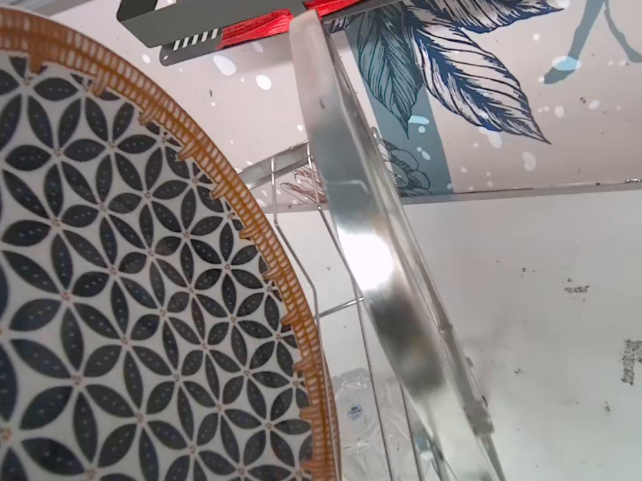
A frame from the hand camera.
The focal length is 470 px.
camera depth of the surface at (493, 286) (millimeters) ... 545
the surface at (282, 329) depth value (millimeters) ... 227
sensor-to-surface at (123, 262) distance (millimeters) ... 177
